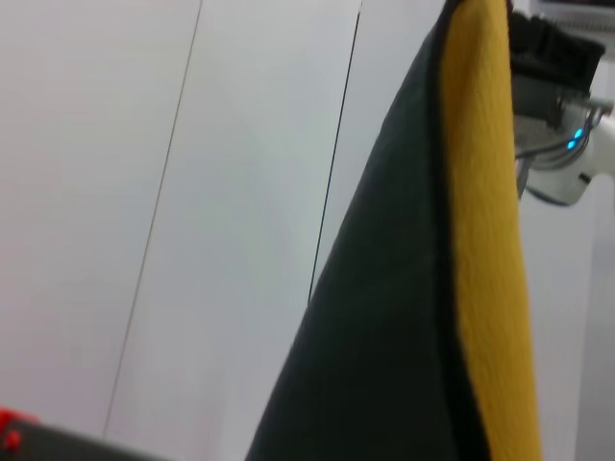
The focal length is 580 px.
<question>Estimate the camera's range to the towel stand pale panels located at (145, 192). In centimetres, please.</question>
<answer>approx. 54.4cm</answer>
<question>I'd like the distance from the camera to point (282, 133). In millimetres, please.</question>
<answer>approx. 758mm</answer>
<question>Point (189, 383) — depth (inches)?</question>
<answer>approx. 25.1in</answer>
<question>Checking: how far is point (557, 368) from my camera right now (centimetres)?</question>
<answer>approx. 74.3cm</answer>
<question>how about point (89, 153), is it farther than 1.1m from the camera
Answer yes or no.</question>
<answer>no</answer>
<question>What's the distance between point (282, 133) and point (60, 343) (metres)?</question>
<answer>approx. 0.396m</answer>
